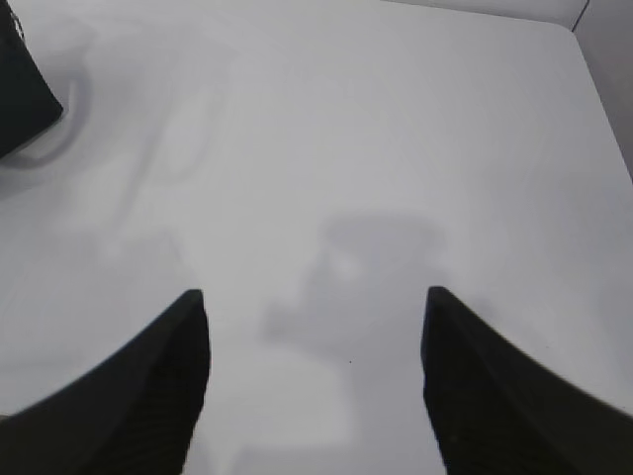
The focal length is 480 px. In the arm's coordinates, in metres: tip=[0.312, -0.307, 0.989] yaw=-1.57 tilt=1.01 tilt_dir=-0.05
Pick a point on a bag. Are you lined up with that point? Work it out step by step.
Bag: at (21, 94)
Going straight down, the gripper lands at: (283, 456)
Gap right in the picture ≈ -0.231 m
Gap up in the picture ≈ 0.283 m
Picture right, in the arm's axes = (cos(yaw), sin(yaw)) = (cos(-1.57), sin(-1.57)) = (0.001, -1.000)
Picture up, in the arm's axes = (-sin(yaw), cos(yaw)) = (1.000, 0.001)
Move = gap right × picture right + gap up × picture up = -0.231 × (0.001, -1.000) + 0.283 × (1.000, 0.001) = (0.283, 0.231) m
New position = tip + move = (0.312, -0.307) + (0.283, 0.231) = (0.595, -0.076) m
Distance to move = √(0.283² + 0.231²) = 0.365 m
Lined up (within 0.02 m)? 0.365 ≥ 0.02, so no
